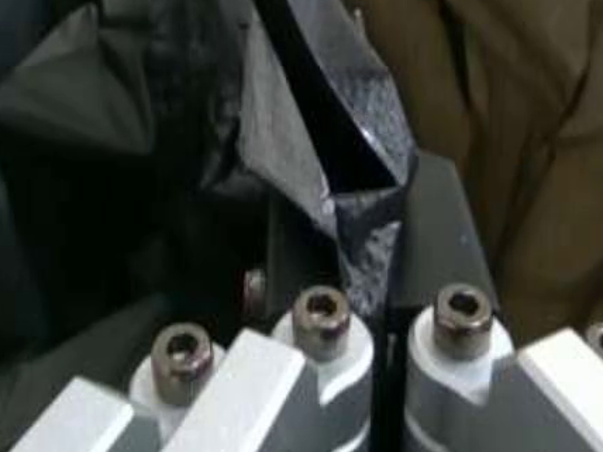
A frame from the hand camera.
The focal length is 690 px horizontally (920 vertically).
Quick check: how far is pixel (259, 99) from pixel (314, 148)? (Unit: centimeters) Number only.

1.4

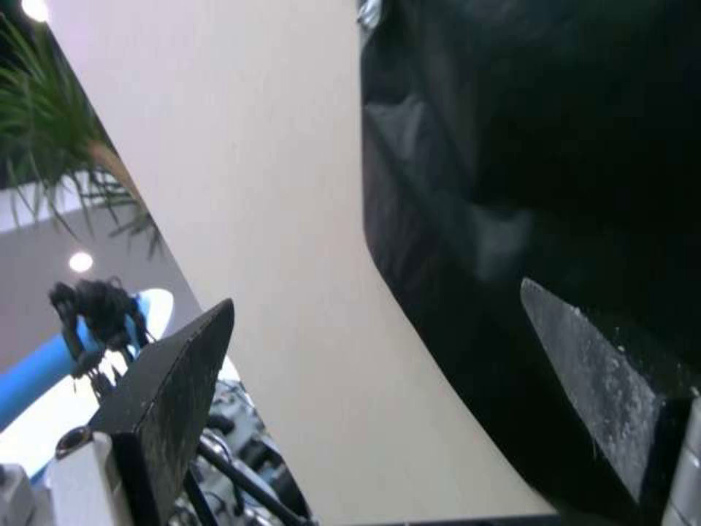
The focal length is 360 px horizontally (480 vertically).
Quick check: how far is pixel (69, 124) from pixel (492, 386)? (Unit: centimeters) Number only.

148.0

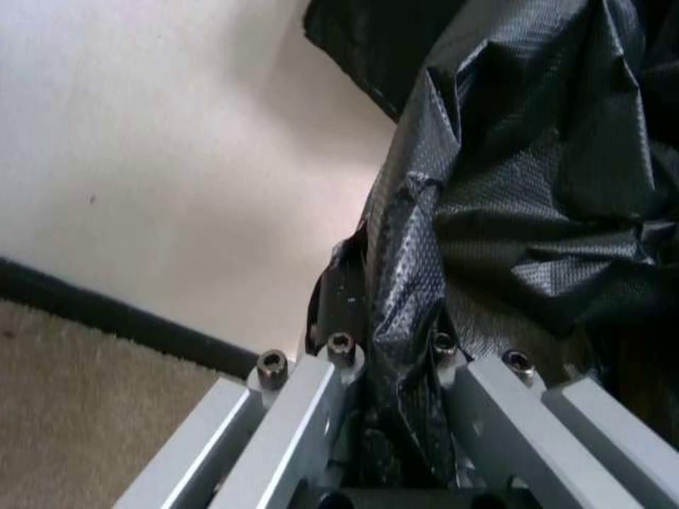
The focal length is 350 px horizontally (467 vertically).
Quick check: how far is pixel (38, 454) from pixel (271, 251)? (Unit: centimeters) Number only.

29.1

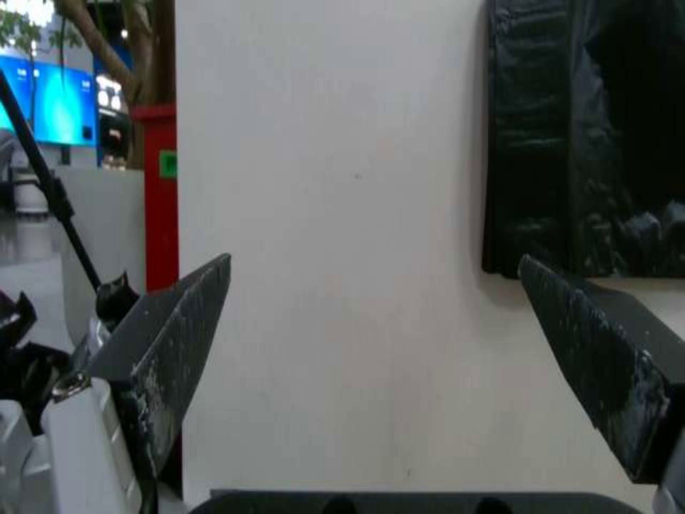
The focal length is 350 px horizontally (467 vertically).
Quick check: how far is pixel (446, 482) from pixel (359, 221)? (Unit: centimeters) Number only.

30.3

